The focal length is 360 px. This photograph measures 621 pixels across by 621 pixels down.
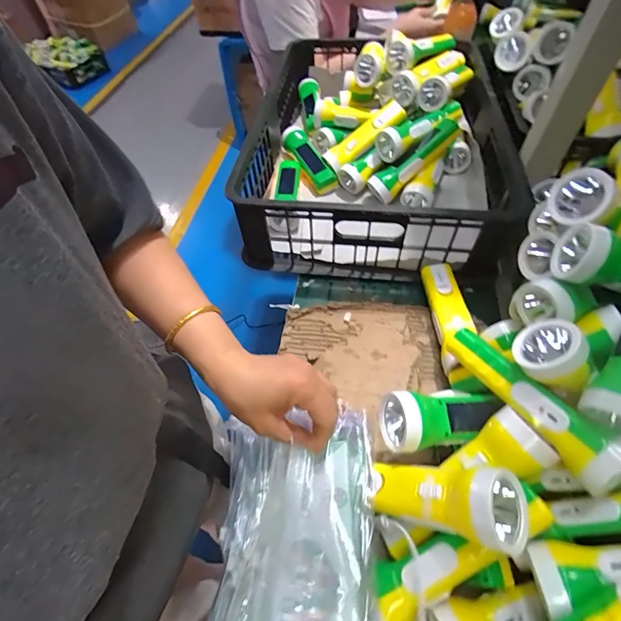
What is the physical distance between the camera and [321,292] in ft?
1.797

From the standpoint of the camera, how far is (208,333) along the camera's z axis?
12.83 inches

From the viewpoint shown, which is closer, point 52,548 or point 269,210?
point 52,548

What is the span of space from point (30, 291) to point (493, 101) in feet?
2.266

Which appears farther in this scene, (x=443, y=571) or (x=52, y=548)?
(x=443, y=571)

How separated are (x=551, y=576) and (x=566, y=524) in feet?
0.181

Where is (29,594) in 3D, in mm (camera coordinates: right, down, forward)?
(-135, 137, 173)

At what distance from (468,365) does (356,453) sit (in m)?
0.143

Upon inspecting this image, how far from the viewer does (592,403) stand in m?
0.274

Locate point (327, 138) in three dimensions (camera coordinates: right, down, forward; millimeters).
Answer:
(32, -331, 684)

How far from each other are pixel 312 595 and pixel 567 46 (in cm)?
76.2

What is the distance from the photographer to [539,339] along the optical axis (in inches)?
12.28

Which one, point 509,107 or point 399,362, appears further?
point 509,107

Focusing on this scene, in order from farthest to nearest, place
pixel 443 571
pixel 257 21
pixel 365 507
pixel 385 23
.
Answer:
pixel 385 23, pixel 257 21, pixel 365 507, pixel 443 571

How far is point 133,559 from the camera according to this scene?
0.255m

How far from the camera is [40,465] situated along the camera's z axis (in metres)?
0.170

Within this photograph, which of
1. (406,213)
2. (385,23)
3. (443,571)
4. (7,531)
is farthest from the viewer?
(385,23)

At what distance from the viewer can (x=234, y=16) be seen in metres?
1.389

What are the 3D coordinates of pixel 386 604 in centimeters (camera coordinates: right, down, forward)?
(6.1, 23.7, 29.0)

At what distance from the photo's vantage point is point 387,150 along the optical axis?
604 mm

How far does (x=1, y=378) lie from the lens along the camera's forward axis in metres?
0.151

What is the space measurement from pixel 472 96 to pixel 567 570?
70.1 centimetres

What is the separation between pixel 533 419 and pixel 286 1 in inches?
37.80
